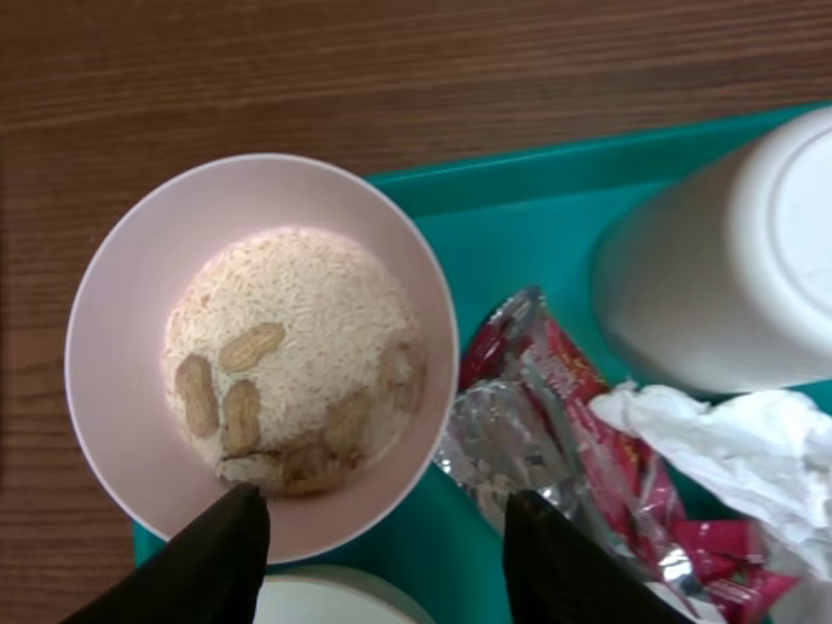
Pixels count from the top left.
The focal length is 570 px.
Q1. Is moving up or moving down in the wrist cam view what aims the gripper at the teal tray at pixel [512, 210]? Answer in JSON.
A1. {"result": "up"}

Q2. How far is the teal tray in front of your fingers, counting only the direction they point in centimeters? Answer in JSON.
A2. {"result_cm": 13.2}

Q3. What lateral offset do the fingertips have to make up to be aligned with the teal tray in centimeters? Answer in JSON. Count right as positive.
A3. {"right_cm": 4.6}

